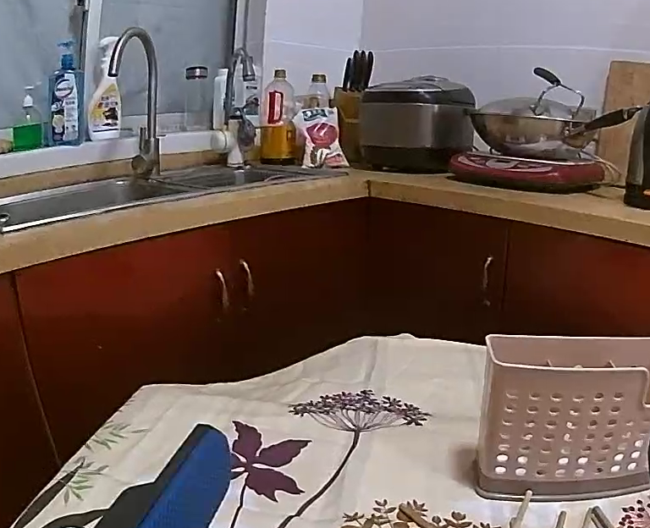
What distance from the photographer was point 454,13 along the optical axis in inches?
59.67

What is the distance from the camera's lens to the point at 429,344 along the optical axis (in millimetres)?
795

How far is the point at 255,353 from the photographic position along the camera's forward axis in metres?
1.019

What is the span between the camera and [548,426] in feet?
1.303

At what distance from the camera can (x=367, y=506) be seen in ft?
1.430

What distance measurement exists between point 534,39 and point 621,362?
1.236 meters

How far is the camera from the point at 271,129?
142.5cm

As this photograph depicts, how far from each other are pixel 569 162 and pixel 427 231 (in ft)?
1.191

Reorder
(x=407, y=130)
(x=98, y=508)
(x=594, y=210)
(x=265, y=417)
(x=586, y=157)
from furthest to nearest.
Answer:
(x=407, y=130) → (x=586, y=157) → (x=594, y=210) → (x=265, y=417) → (x=98, y=508)

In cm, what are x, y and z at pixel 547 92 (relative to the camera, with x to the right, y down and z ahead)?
(46.4, -37.8, 100.4)

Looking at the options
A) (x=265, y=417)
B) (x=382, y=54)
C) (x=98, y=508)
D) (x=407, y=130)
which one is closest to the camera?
(x=98, y=508)

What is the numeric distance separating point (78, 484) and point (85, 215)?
0.452 m

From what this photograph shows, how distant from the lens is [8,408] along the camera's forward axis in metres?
0.682

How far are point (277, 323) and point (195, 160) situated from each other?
0.640 metres

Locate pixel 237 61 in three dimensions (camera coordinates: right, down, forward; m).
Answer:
(-0.271, -0.574, 1.404)

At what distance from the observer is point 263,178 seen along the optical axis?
1156 mm

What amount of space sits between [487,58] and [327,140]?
22.66 inches

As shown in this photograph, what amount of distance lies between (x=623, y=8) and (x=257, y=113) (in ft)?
3.514

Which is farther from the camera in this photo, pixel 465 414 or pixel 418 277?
pixel 418 277

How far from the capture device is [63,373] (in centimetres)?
74.6

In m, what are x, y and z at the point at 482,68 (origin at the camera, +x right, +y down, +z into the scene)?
(0.469, -0.619, 1.487)

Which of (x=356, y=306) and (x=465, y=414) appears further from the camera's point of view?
(x=356, y=306)
